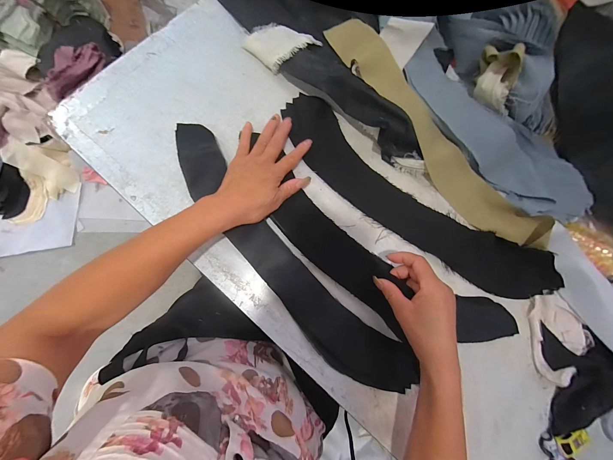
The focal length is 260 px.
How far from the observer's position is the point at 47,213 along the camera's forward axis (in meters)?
0.721

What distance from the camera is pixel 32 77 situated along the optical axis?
62.8cm

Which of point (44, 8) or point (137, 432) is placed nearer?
point (137, 432)

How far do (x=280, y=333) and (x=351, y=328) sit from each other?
9.8 centimetres

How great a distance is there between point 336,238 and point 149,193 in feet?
0.860

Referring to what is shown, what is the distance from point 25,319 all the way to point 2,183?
0.754 m

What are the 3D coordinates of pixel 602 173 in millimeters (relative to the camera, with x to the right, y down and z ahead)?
(418, -80, 365)

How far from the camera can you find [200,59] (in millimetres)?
383

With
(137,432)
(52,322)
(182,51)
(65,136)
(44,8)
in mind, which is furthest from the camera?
(44,8)

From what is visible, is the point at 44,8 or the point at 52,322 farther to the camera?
the point at 44,8

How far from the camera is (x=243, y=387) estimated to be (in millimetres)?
309

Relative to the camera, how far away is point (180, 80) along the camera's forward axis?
37.4cm

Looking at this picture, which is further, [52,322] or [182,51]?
[182,51]

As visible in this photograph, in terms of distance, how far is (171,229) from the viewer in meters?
0.273

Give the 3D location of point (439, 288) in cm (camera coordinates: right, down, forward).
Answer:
(14.3, 6.3, 27.7)

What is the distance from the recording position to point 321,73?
1.218ft

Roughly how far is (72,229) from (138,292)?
2.203 ft

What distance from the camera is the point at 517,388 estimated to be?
0.375 metres

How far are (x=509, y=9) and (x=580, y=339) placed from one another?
1.583 feet

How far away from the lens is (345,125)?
1.291ft

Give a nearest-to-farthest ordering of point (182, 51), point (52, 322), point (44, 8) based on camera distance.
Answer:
1. point (52, 322)
2. point (182, 51)
3. point (44, 8)

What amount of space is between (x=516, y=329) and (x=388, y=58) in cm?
43.5

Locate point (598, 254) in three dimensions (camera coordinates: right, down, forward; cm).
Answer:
(41.1, 3.5, 36.2)
